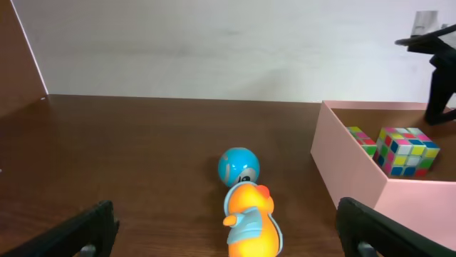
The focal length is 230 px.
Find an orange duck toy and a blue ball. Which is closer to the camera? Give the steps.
Orange duck toy: at (254, 241), depth ≈ 22.1 cm
Blue ball: at (238, 163), depth ≈ 31.4 cm
Compare the depths: 22.1 < 31.4
Closer to the camera: orange duck toy
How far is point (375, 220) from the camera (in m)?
0.072
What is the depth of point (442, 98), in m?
0.303
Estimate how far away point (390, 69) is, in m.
0.567
